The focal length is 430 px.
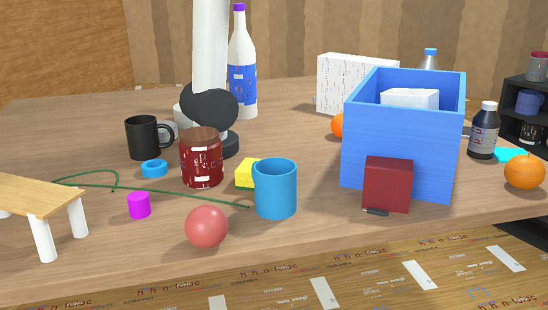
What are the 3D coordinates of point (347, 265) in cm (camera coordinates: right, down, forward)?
(30.3, 45.4, 177.8)

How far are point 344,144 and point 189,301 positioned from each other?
1.08m

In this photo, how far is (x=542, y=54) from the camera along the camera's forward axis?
5.538 feet

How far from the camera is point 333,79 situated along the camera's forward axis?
46.33 inches

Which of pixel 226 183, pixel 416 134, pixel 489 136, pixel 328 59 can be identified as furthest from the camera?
pixel 328 59

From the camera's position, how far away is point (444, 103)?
3.239ft

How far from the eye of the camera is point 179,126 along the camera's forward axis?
3.758ft

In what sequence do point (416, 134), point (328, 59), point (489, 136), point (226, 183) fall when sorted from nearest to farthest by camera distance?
point (416, 134) → point (226, 183) → point (489, 136) → point (328, 59)

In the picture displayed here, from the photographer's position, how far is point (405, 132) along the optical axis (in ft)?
2.47

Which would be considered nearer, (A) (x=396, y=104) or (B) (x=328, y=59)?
(A) (x=396, y=104)

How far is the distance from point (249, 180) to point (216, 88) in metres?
0.22

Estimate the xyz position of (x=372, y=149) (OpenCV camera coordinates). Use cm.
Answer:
(17.9, -1.0, 78.7)

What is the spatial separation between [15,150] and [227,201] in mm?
593

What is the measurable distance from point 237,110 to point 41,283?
50.5 centimetres

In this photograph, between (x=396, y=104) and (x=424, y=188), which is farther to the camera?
(x=396, y=104)

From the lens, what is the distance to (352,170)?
819mm

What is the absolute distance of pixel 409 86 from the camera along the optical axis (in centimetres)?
100.2

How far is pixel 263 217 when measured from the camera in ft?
2.45

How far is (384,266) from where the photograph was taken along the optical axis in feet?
5.81

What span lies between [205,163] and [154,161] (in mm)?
161

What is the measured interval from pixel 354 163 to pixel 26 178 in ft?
1.86

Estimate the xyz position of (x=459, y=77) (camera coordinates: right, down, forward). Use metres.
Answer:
(0.407, -0.171, 0.954)
